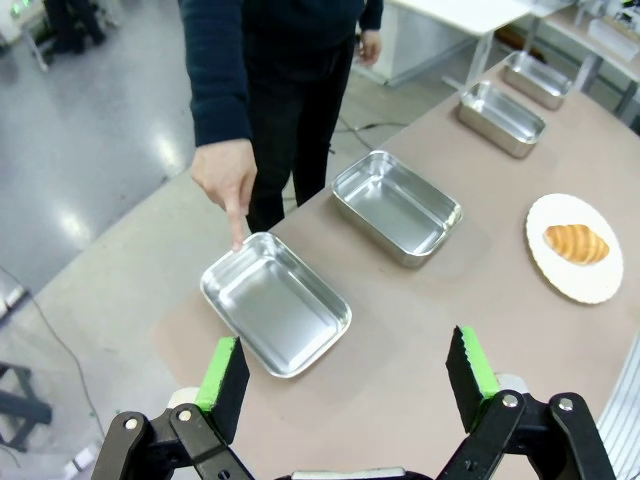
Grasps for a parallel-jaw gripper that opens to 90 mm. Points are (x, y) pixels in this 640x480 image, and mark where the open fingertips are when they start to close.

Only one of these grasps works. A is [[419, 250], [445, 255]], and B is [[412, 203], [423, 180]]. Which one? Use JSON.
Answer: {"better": "B", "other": "slips"}

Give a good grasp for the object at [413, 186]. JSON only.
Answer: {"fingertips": [[422, 244], [442, 261]]}

